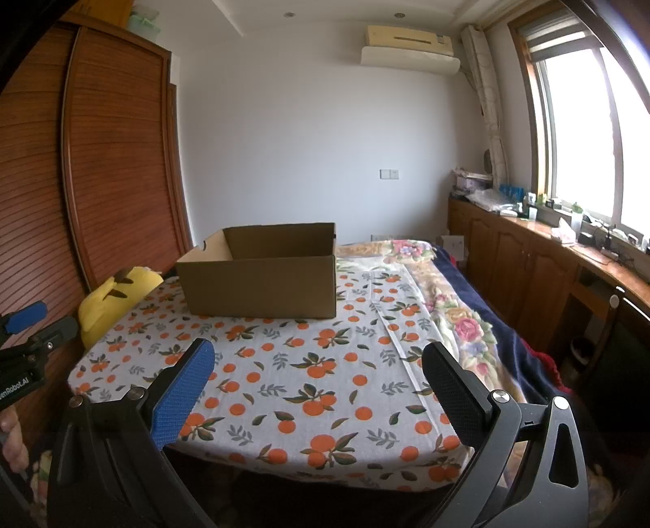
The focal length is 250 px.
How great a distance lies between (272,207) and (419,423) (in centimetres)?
216.1

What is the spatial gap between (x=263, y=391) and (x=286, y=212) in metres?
2.036

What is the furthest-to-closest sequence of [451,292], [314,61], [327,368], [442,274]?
1. [314,61]
2. [442,274]
3. [451,292]
4. [327,368]

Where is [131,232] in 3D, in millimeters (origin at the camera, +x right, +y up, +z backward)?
(-836, 162, -887)

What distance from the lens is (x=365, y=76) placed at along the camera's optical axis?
1.669 metres

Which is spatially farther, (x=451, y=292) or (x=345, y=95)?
(x=345, y=95)

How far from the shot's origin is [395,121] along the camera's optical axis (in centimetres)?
182.3

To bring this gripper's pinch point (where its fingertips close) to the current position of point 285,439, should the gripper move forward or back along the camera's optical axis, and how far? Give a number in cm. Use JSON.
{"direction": "forward", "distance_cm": 10.2}

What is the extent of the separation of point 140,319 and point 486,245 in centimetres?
194.9

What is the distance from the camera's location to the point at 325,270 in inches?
16.11

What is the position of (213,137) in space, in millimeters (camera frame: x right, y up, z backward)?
(-961, 1214, -1930)

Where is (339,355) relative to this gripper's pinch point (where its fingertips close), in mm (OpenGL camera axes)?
(31, -94, -232)

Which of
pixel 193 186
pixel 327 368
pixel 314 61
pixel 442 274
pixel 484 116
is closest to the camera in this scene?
pixel 327 368

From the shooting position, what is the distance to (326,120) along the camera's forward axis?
1.864 metres

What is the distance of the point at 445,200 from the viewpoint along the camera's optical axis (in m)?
2.070

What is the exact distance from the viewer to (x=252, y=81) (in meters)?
1.710

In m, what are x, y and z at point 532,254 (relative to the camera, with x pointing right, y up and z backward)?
(1.186, 0.082, -1.003)

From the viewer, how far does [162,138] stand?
103.3 centimetres

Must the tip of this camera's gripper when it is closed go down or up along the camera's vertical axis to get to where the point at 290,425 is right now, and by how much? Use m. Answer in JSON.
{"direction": "down", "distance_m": 0.146}

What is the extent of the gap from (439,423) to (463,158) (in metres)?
2.394

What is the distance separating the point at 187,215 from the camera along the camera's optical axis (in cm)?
224.1

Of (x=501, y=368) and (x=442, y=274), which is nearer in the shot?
(x=501, y=368)

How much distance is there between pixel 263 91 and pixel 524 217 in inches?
89.94

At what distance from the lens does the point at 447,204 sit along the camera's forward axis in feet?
6.842

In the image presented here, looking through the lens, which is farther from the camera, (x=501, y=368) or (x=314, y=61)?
(x=314, y=61)

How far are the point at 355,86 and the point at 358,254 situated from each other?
1.518 meters

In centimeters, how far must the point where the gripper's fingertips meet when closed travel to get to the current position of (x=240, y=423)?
21.4
